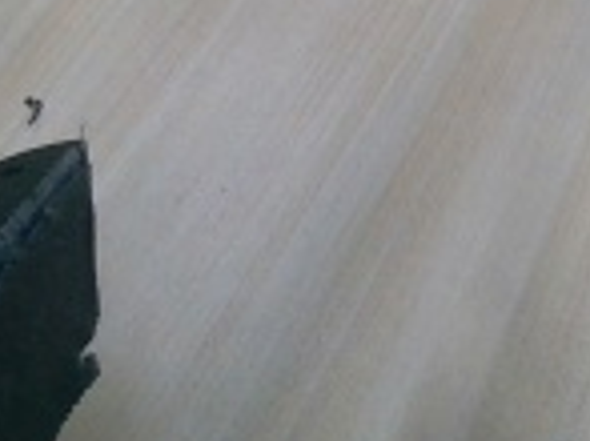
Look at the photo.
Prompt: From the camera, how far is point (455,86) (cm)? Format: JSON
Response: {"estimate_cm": 17.6}

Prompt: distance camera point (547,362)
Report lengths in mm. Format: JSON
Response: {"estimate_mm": 147}

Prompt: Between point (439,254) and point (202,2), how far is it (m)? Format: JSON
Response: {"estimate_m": 0.080}

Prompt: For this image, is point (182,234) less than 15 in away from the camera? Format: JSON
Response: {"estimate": true}

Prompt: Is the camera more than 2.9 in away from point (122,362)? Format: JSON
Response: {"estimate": true}

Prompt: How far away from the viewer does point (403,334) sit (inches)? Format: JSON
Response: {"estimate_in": 5.9}

